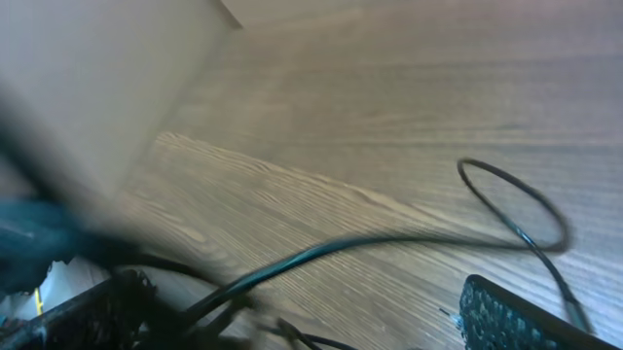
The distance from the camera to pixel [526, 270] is 27 cm.
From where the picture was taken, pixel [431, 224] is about 33 cm away.
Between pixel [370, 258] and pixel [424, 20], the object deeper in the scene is pixel [424, 20].
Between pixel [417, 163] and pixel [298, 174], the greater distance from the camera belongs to pixel [298, 174].
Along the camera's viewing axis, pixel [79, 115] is 77 cm out.
